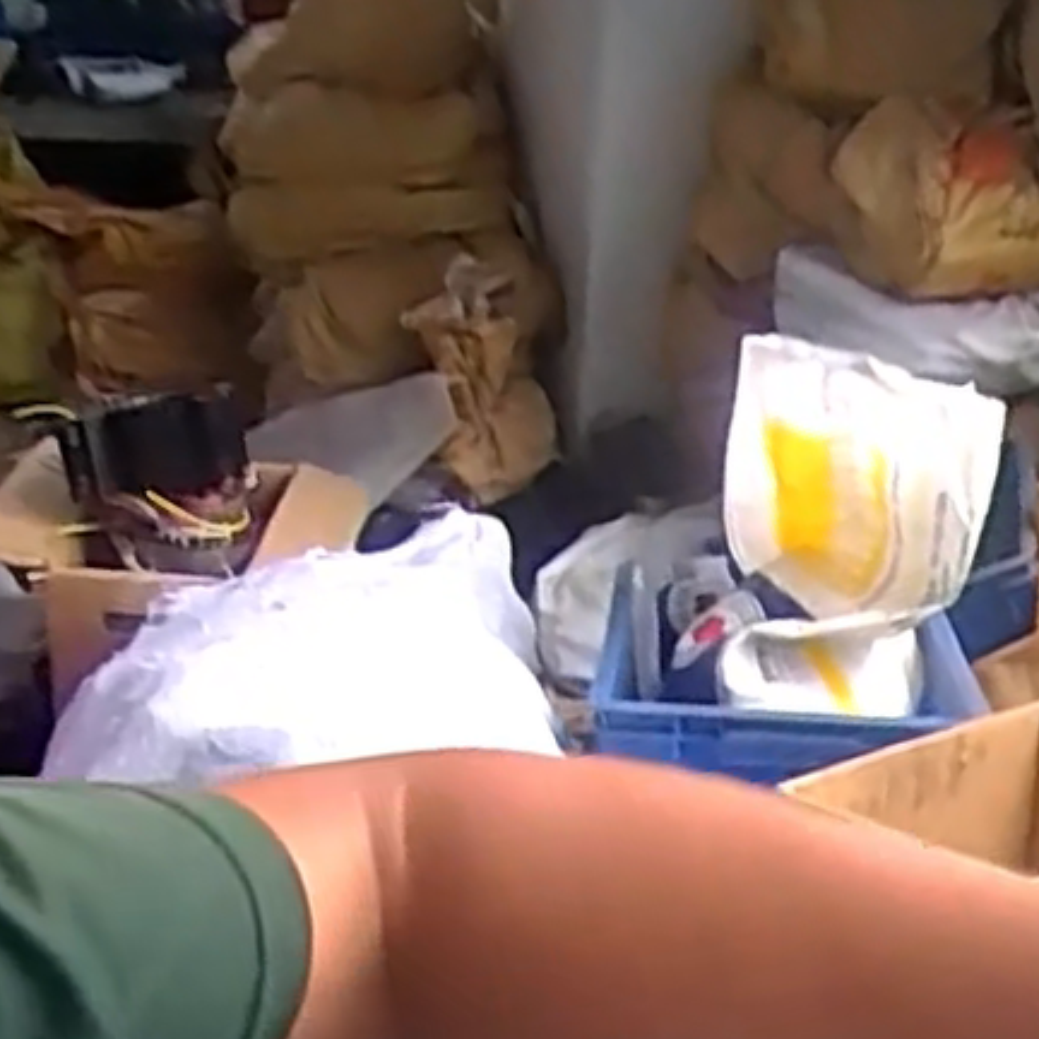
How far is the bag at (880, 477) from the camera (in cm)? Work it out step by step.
Endpoints: (827, 346), (827, 619)
True span: about 21.8 cm
Span in the image = 619 - 346 = 273 px
Focal length: about 1530 px
Depth = focal length * true span / span in the image = 1530 * 21.8 / 273 = 122.2 cm
